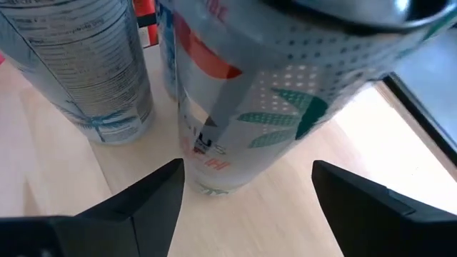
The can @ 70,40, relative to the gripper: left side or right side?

Left.

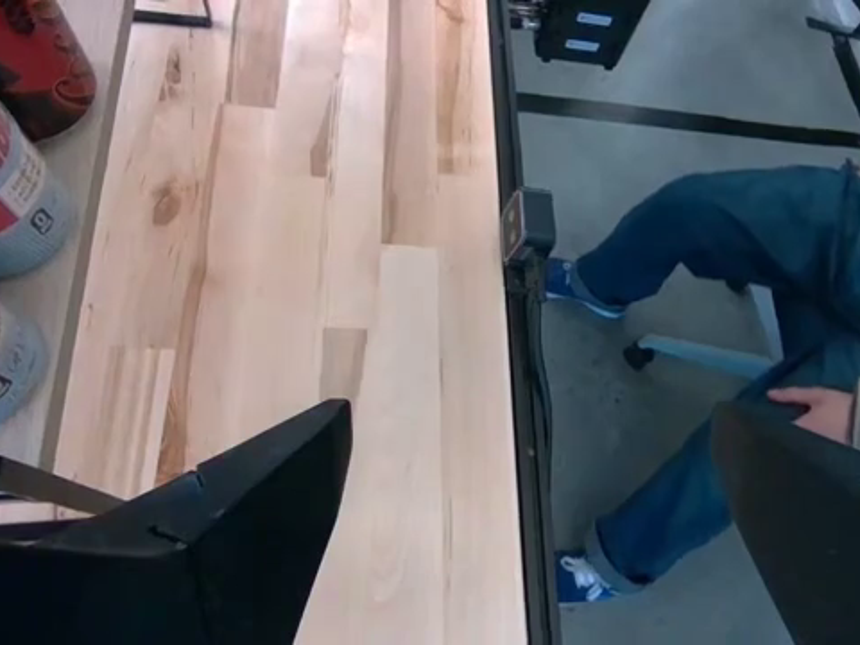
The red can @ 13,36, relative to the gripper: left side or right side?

Left.

